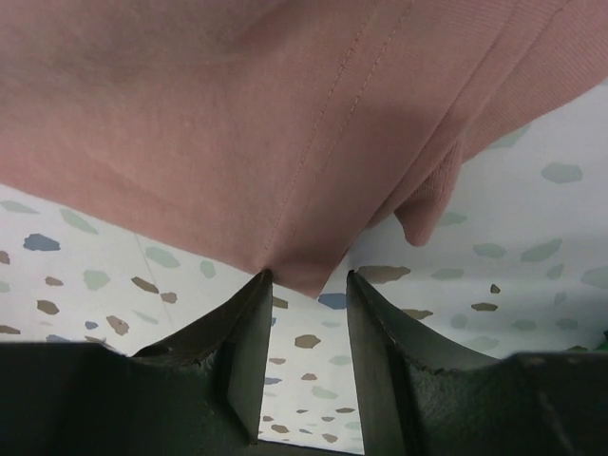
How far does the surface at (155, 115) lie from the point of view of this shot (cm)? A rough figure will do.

11 cm

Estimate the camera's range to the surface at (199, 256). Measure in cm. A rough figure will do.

16 cm

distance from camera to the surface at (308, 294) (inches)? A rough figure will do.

6 in

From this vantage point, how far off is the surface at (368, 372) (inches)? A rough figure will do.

4 in

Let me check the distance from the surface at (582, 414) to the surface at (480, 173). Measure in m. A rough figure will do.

0.09 m

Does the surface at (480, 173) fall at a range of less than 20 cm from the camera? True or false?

True

